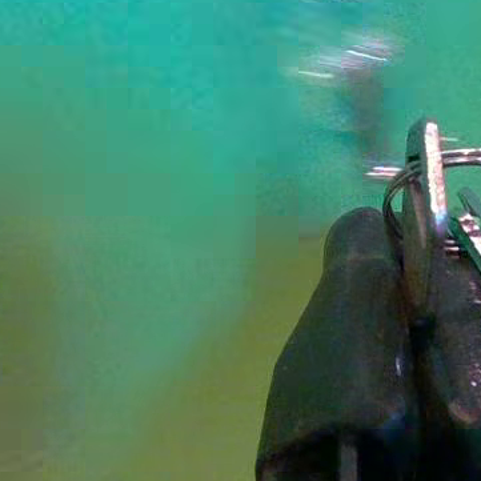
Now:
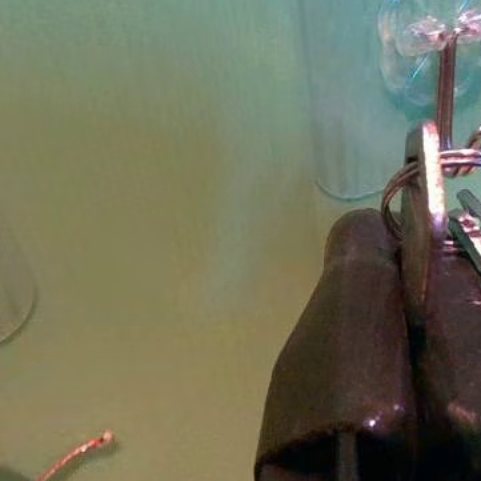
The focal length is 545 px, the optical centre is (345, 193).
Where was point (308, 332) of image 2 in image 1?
on the gripper
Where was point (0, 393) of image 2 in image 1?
out of view
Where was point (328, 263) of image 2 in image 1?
on the gripper
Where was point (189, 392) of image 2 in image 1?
out of view
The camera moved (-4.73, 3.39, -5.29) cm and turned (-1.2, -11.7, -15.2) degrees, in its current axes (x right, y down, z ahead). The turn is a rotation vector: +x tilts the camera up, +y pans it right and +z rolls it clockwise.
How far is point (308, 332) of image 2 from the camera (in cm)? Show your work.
Match in image 1: it moves with the camera, so can't triangulate
Depth by eye ≈ 6.7 cm
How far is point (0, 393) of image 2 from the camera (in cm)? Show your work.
Match in image 1: out of view, so can't triangulate
Depth by eye ≈ 11.4 cm
